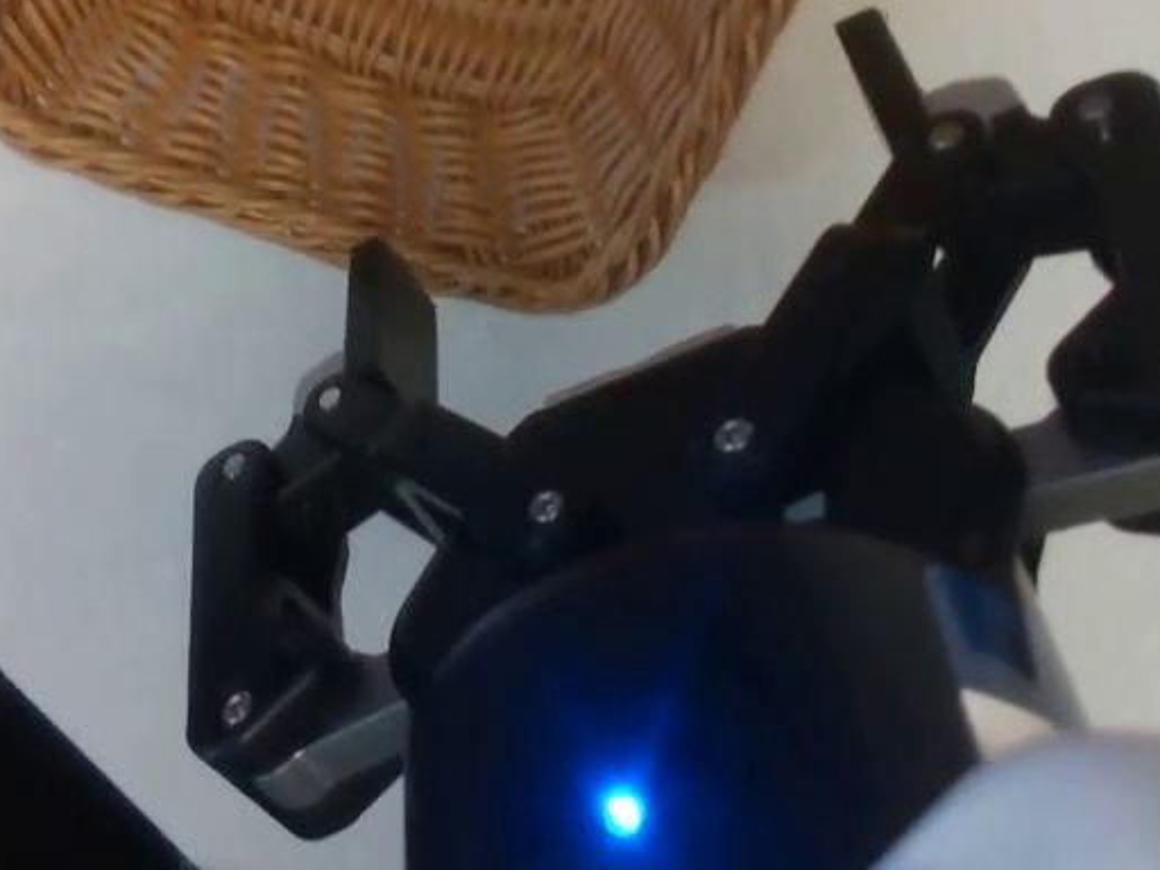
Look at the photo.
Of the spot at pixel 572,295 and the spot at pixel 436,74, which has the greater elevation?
spot at pixel 572,295
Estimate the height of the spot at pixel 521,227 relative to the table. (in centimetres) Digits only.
4.3
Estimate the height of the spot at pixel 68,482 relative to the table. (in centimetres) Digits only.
0.0
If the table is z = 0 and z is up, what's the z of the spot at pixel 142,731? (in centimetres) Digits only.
0.0
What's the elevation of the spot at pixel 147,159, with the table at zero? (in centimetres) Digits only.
6.2
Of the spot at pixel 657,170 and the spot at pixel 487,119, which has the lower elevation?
spot at pixel 487,119
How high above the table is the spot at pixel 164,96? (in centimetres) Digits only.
3.9
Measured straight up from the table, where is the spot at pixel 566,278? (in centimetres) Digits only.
5.7
